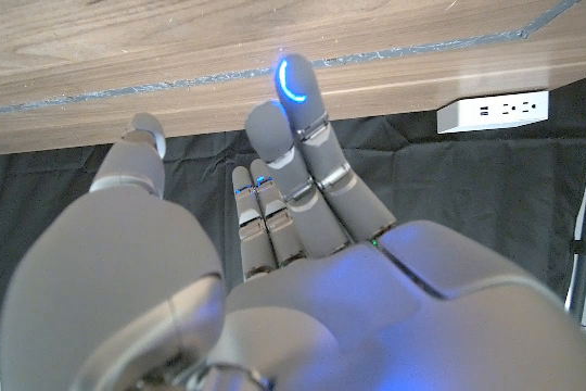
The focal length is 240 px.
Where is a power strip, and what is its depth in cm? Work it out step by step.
Pixel: (492, 109)
Edge pixels: (491, 97), (494, 128)
Span in pixels = √((494 - 491)² + (128 - 97)²) = 31 px
Real span ≈ 5.1 cm
Depth = focal length × real span / span in pixels = 240 × 5.1 / 31 = 39.5 cm
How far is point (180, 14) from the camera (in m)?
0.181
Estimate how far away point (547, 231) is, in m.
0.510
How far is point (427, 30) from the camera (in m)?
0.224
